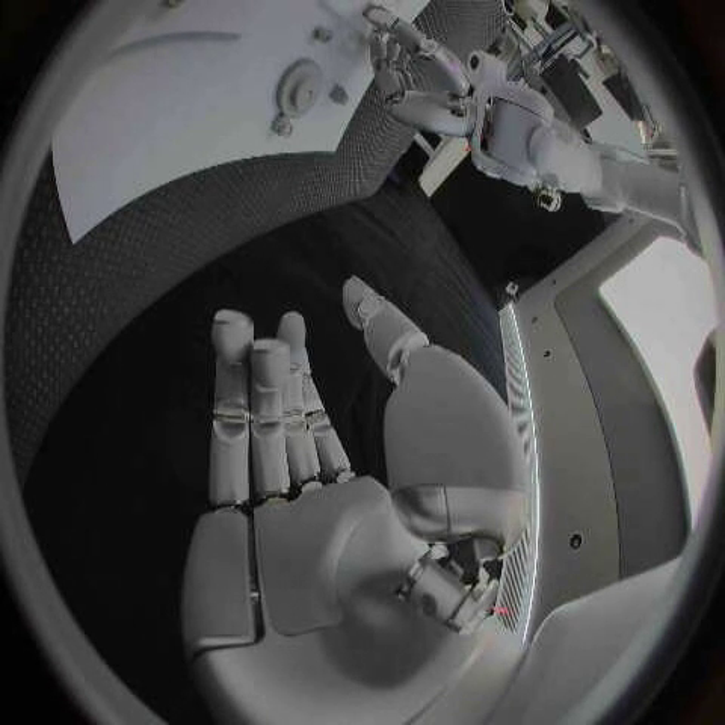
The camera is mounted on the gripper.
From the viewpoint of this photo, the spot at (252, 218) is 10.6 in away.
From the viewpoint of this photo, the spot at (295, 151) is 9.1 in away.
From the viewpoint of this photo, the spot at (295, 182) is 11.4 in away.
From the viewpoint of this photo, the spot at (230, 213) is 8.6 in away.
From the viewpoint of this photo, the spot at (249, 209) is 9.8 in away.
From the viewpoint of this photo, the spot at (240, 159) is 6.6 in away.
